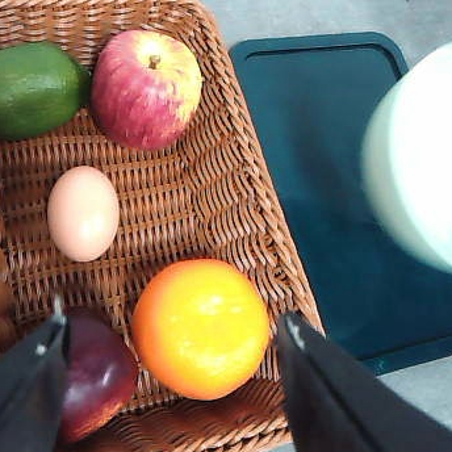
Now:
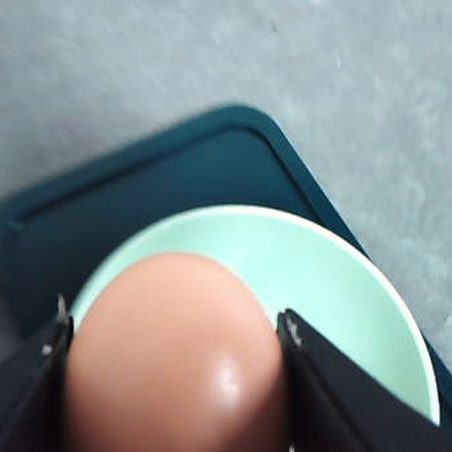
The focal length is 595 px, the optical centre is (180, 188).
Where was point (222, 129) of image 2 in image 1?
[369, 46]
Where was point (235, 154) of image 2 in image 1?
[374, 63]
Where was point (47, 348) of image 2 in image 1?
on the gripper
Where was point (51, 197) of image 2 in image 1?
[268, 50]
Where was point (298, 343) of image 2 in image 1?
on the gripper
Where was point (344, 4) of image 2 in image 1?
out of view
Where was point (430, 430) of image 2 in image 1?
on the gripper
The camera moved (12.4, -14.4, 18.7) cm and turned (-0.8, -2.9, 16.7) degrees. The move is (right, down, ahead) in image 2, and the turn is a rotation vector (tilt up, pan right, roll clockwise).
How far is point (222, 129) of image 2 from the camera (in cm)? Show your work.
Same point in image 1: (369, 46)
Lens distortion: small
Corrected for the turn = (369, 46) rotated by (0.8, 2.9, -16.7) degrees = (352, -19)
Parallax in y = -19 - 129 = -148 px
Pixels from centre = -19 - 188 = -207 px
Depth = (focal length · move down - pixels from centre · move ahead) / parallax = (595 · (-14.4) - (-207) · 18.7) / (-148) = (-8568 - (-3870.9)) / (-148) = -4697.1 / (-148) = 31.7 cm
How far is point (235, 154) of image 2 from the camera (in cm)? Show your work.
Same point in image 1: (374, 63)
Lens distortion: small
Corrected for the turn = (374, 63) rotated by (0.8, 2.9, -16.7) degrees = (362, -4)
Parallax in y = -4 - 154 = -158 px
Pixels from centre = -4 - 188 = -192 px
Depth = (focal length · move down - pixels from centre · move ahead) / parallax = (595 · (-14.4) - (-192) · 18.7) / (-158) = (-8568 - (-3590.4)) / (-158) = -4977.6 / (-158) = 31.5 cm
